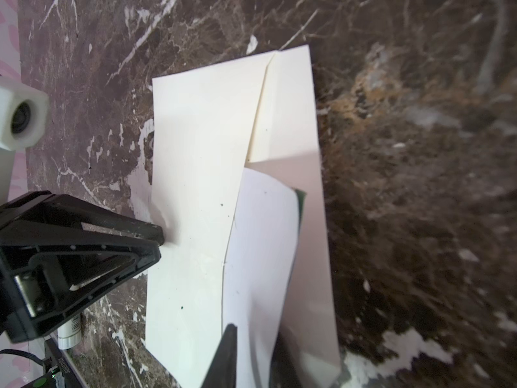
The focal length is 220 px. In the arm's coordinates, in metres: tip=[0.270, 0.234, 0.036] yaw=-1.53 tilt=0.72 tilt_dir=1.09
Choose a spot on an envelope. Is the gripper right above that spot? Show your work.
Envelope: at (235, 111)
Where the gripper would land: (277, 289)
Gap right in the picture ~ -0.032 m
Gap up in the picture ~ 0.090 m
Picture right, in the arm's axes = (cos(yaw), sin(yaw)) = (cos(-1.53), sin(-1.53)) = (0.041, -0.999)
Picture up, in the arm's axes = (-sin(yaw), cos(yaw)) = (0.999, 0.041)
Move = gap right * picture right + gap up * picture up = -0.032 * (0.041, -0.999) + 0.090 * (0.999, 0.041) = (0.089, 0.036) m
Goal = tip + move = (0.270, 0.234) + (0.089, 0.036) = (0.359, 0.270) m
Distance to move = sqrt(0.089**2 + 0.036**2) = 0.096 m
Lined up (within 0.02 m)? 0.096 >= 0.02, so no
